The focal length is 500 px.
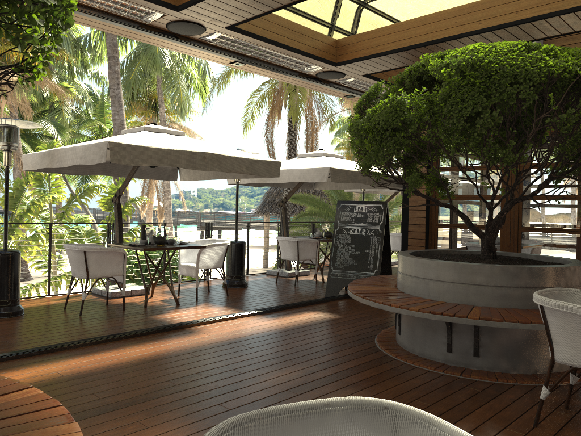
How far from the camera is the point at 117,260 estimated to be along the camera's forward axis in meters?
5.89

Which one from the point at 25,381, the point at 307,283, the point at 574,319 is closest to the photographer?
the point at 574,319

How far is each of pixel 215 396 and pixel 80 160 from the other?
315 centimetres

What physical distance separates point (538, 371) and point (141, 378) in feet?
9.89

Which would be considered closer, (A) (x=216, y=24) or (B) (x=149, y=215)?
(A) (x=216, y=24)

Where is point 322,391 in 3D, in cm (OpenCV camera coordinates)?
(22, 126, 347)

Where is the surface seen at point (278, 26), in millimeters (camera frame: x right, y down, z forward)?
(-123, -1914, 5309)

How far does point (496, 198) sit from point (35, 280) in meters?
20.1

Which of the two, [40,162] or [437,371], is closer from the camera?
[437,371]

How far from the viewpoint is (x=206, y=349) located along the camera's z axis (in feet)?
14.5

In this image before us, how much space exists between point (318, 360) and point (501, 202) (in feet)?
14.9

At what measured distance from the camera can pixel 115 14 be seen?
4.56m

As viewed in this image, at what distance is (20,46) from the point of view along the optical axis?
1136 millimetres

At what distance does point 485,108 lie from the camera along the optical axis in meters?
3.43

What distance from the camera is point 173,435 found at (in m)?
2.76

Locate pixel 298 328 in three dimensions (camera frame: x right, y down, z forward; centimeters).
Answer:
(9, 126, 526)

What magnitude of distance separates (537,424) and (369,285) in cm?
215

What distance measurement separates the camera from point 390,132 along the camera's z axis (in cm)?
377

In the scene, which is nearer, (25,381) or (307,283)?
(25,381)

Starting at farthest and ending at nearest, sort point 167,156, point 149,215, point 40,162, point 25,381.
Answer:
point 149,215 → point 40,162 → point 167,156 → point 25,381

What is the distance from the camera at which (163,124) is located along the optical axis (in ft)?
86.0

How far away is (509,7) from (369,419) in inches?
177

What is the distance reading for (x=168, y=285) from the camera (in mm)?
6451
